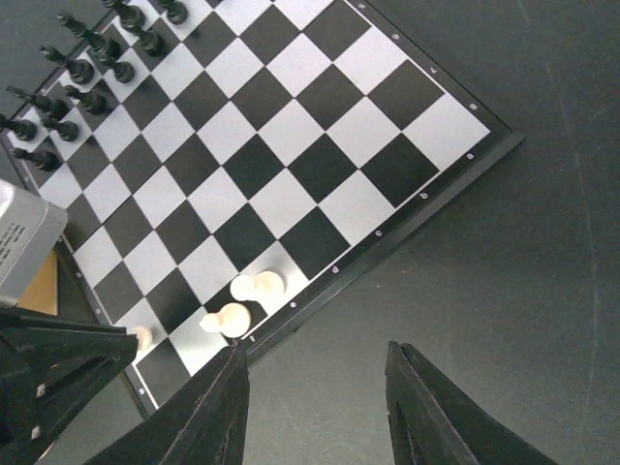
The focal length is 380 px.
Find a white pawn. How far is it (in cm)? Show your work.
Pixel: (231, 322)
Edge pixels: (201, 320), (250, 320)
Size in pixels = 250 − 201 = 49 px
Physical size ≈ 2.7 cm
Depth = focal length × physical size / size in pixels = 380 × 2.7 / 49 = 20.9 cm
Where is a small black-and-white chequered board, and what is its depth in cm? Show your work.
Pixel: (292, 131)
Edge pixels: (78, 276), (385, 21)
Size in pixels = √((385 − 78)² + (276 − 21)²) = 399 px
Physical size ≈ 26.6 cm
Depth = focal length × physical size / size in pixels = 380 × 26.6 / 399 = 25.3 cm
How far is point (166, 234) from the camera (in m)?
0.25
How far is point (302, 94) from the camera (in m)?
0.23
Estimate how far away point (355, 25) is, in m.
0.23
